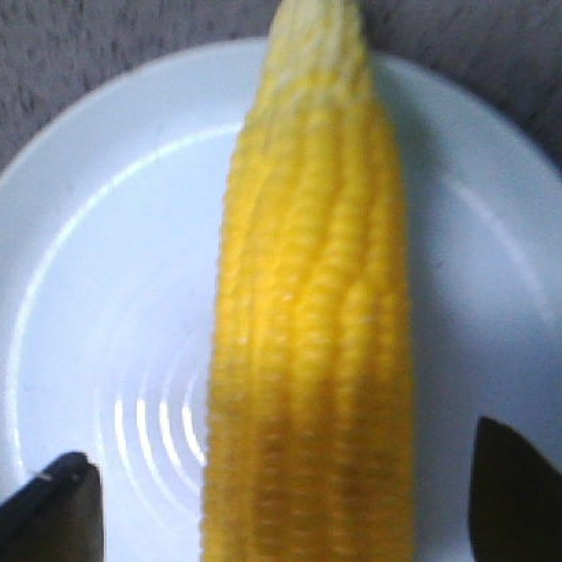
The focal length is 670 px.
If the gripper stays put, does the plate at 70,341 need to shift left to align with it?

no

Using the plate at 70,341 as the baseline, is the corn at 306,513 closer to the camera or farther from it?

closer

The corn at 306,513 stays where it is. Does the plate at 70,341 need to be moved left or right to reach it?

right

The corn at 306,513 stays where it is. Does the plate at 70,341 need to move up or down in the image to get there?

down

